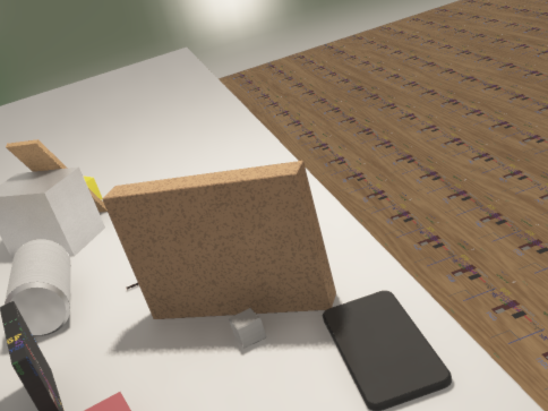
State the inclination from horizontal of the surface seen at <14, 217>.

90°

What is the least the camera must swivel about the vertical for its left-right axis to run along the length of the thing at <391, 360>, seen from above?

78°

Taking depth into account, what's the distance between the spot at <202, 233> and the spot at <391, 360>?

8 inches

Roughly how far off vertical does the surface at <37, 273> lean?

67°

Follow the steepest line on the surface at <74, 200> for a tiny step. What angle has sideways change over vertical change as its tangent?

0°

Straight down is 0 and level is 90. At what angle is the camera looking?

66°

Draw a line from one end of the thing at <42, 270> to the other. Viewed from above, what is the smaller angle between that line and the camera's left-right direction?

75°

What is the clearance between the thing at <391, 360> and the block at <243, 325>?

2 inches

